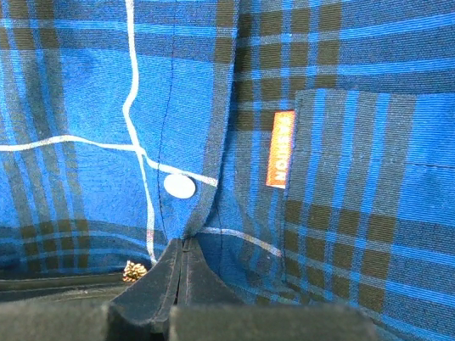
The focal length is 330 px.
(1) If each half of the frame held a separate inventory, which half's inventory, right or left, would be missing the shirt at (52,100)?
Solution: Right.
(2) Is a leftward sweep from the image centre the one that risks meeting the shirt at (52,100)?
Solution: Yes.
